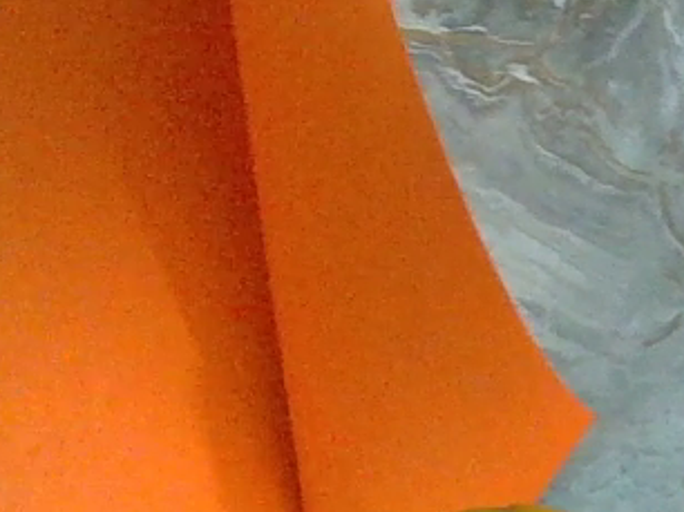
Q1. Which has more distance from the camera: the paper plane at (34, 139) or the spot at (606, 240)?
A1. spot at (606, 240)

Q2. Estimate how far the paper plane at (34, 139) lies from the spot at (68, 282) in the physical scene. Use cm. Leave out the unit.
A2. 2.1

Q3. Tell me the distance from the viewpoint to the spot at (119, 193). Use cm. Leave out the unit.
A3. 13.8

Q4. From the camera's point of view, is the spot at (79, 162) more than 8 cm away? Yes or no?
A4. Yes.

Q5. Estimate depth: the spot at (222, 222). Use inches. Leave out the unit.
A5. 5.9

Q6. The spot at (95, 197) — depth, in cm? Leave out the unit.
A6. 13.6

